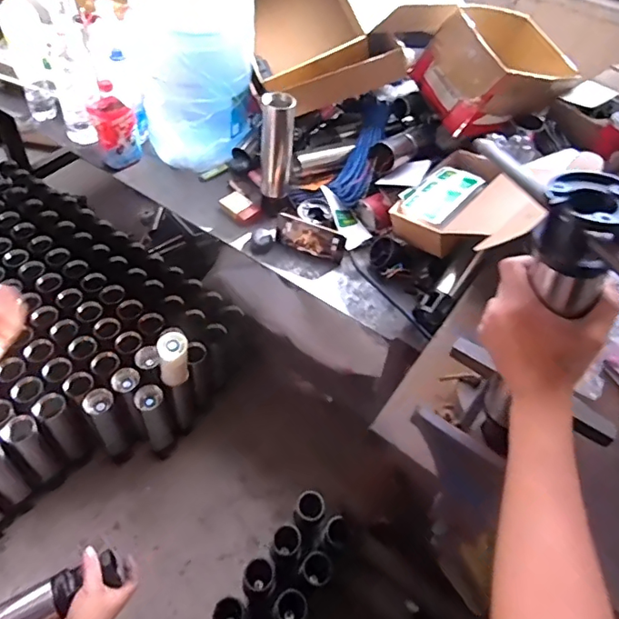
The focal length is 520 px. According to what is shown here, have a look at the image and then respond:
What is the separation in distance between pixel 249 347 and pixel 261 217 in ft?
1.815

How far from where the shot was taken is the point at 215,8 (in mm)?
1095

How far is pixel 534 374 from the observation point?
0.471 meters

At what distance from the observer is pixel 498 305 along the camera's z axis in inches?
18.93

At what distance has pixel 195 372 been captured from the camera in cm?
144.6

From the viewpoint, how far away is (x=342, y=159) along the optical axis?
4.185 feet

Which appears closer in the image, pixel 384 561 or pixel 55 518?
pixel 384 561

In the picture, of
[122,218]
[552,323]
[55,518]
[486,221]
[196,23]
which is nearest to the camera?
[552,323]

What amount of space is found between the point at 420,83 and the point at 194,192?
2.071ft

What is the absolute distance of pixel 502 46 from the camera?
51.17 inches

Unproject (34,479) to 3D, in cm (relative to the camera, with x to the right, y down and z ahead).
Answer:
(-68.6, 41.5, 136.2)

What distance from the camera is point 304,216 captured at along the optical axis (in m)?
1.143

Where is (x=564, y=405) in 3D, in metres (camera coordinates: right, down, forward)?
(0.219, 0.080, 0.459)

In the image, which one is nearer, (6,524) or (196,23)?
(196,23)

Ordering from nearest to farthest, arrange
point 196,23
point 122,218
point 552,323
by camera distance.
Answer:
point 552,323
point 196,23
point 122,218

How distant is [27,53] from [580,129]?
1.522 metres

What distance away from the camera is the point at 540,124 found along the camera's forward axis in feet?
4.078

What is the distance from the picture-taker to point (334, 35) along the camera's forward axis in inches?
60.73

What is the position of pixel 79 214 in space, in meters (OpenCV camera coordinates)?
(-0.743, -0.311, 1.647)

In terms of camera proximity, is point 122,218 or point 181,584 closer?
point 181,584

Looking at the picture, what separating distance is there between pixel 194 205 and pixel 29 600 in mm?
815

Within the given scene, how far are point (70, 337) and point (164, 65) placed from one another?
73.5 cm

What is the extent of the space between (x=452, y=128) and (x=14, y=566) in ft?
5.008
